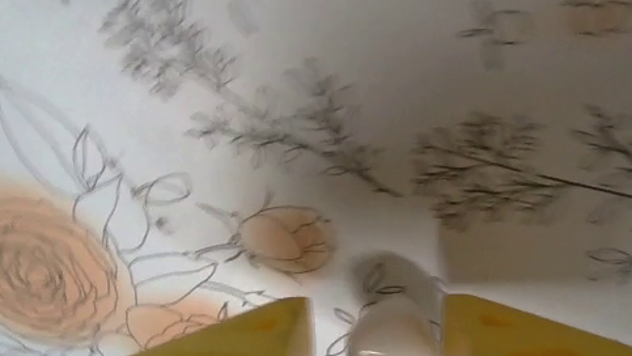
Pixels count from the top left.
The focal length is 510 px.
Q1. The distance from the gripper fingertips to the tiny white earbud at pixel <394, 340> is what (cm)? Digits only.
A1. 1.1

